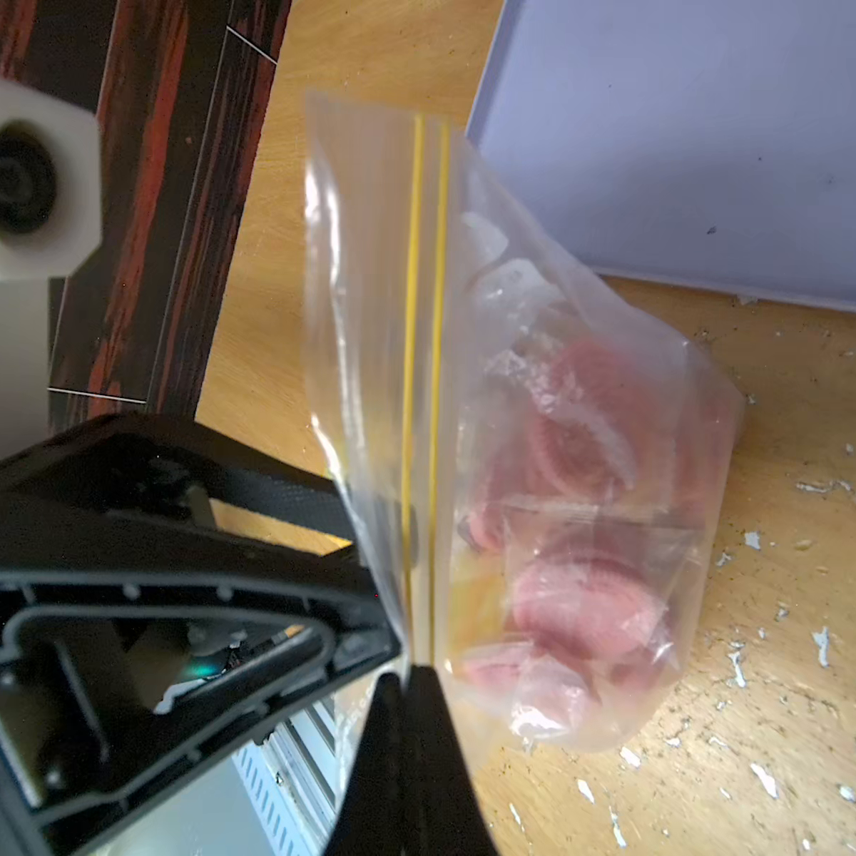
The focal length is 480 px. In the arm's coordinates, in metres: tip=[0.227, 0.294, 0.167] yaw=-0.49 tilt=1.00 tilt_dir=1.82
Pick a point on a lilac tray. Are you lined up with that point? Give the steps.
Lilac tray: at (810, 153)
Spot straight below the gripper: (670, 614)
Gap right in the image ≈ 0.069 m
Gap up in the image ≈ 0.166 m
Image right, in the arm's axes = (cos(yaw), sin(yaw)) = (cos(-0.49), sin(-0.49)) = (0.882, -0.471)
Image up, in the arm's axes = (-sin(yaw), cos(yaw)) = (0.471, 0.882)
Move = gap right × image right + gap up × image up = 0.069 × (0.882, -0.471) + 0.166 × (0.471, 0.882) = (0.139, 0.114) m
Target = tip + move = (0.227, 0.294) + (0.139, 0.114) = (0.366, 0.408) m
Length of the move = √(0.139² + 0.114²) = 0.180 m
Lined up (within 0.02 m)? 0.180 ≥ 0.02, so no
